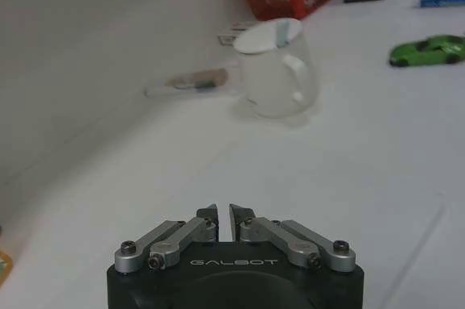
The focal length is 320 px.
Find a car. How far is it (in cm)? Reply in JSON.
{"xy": [426, 50], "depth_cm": 37.3}
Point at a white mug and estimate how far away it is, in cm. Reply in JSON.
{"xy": [275, 67], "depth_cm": 36.0}
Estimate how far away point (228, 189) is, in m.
0.330
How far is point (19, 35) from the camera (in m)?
0.482
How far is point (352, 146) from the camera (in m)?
0.317
